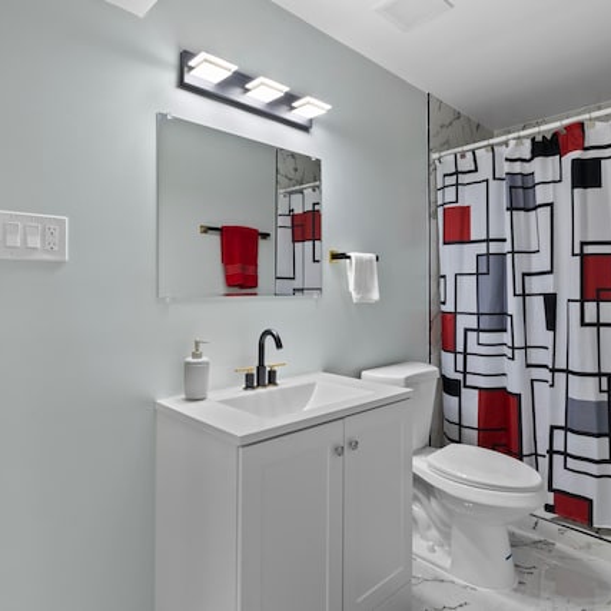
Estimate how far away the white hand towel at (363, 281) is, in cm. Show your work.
Endpoints: (362, 252), (364, 303)
Real span ≈ 23.8 cm
Apparent span = √((364 − 362)² + (303 − 252)²) = 51 px
Focal length ≈ 450 px
Depth = focal length × real span ÷ apparent span = 450 × 23.8 ÷ 51 = 210.0 cm
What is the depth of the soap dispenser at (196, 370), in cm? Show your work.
Endpoints: (196, 339), (196, 400)
Real span ≈ 20.1 cm
Apparent span = 400 − 339 = 61 px
Depth = focal length × real span ÷ apparent span = 450 × 20.1 ÷ 61 = 148.3 cm
